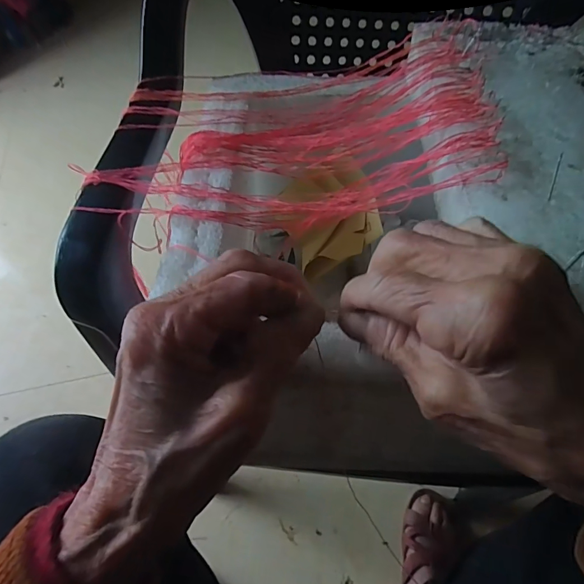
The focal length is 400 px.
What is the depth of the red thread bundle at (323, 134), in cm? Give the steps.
Edges: (75, 207), (501, 120)
True size ≈ 31.0 cm
Size in the image = √((501 - 75)² + (207 - 120)²) = 435 px
Distance from the camera = focal length × true size / size in the image = 400 × 31.0 / 435 = 28.5 cm
